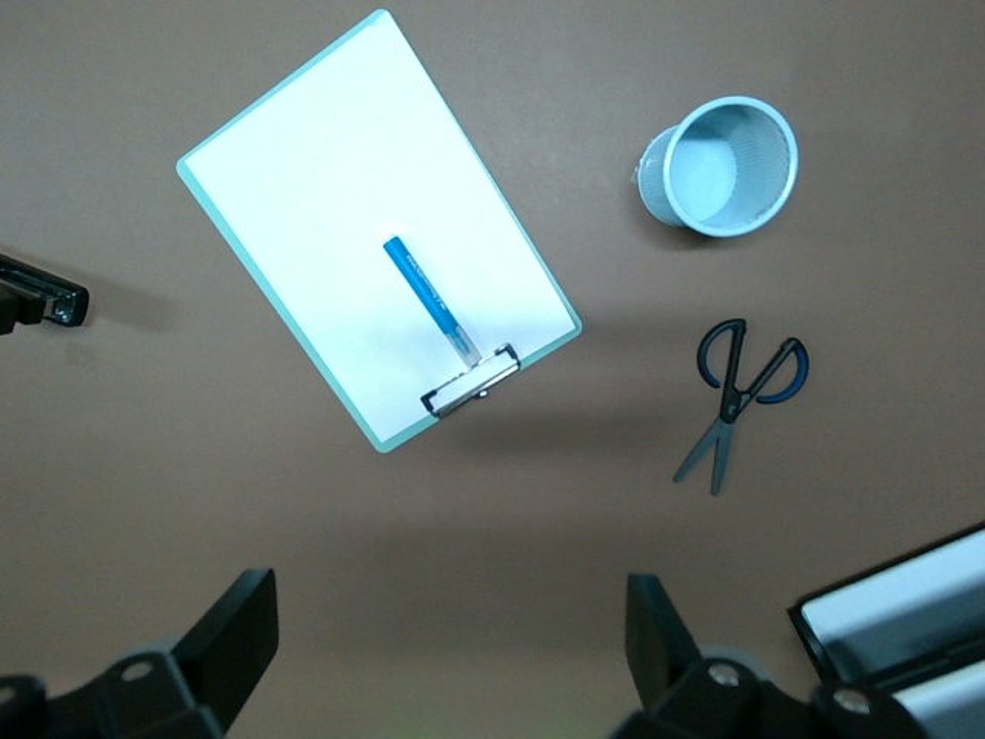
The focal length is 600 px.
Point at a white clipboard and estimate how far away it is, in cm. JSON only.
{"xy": [323, 170], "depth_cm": 50.1}
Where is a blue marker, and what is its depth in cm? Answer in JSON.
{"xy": [422, 299], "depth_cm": 51.1}
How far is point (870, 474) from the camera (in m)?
0.545
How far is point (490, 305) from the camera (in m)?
0.521
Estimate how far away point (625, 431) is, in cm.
54.5
